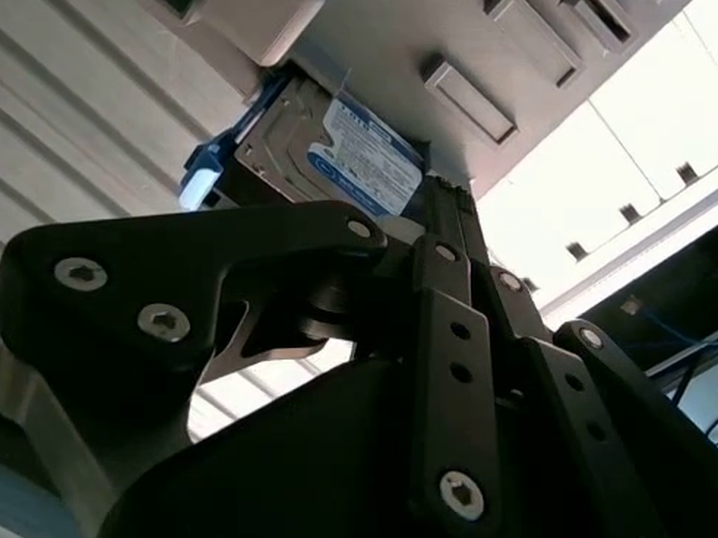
The surface at (585, 196) sits 34 centimetres from the camera.
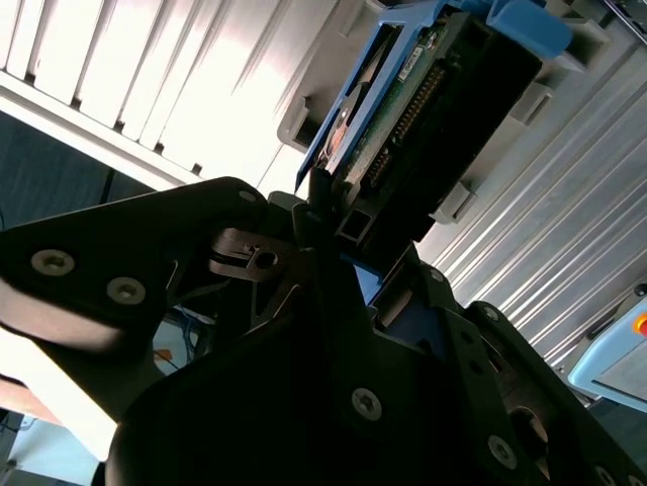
The surface at (186, 126) sits 38 centimetres from the camera.
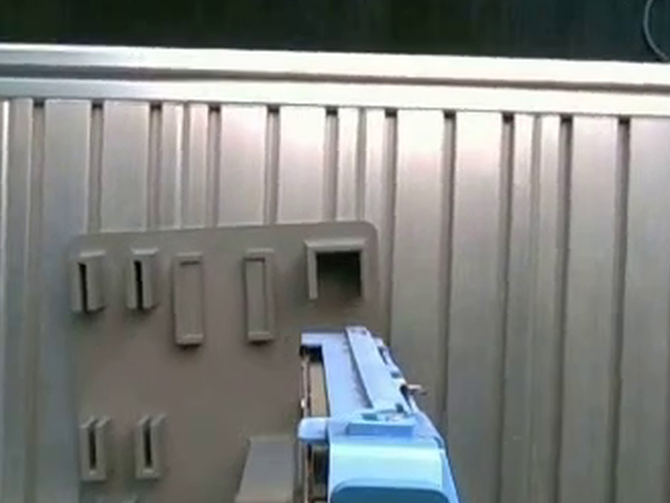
The surface at (33, 298) sits 54 centimetres from the camera.
